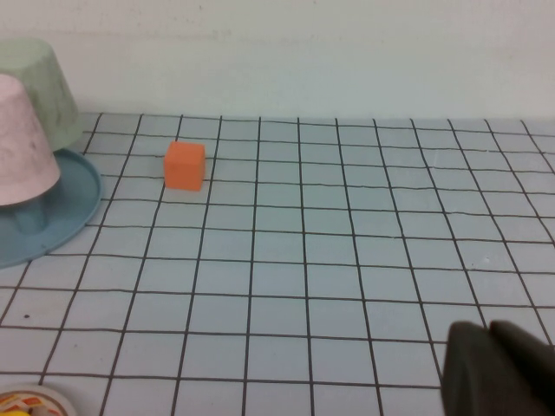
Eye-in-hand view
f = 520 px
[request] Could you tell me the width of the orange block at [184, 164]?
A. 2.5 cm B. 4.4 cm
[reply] B.
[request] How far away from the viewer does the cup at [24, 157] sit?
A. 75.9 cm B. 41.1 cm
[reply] B.
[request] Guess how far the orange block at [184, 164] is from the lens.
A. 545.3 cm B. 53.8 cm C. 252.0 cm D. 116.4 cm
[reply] B.
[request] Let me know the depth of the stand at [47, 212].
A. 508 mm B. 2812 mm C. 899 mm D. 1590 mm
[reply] A.
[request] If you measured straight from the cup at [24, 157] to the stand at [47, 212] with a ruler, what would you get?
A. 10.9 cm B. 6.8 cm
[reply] A.
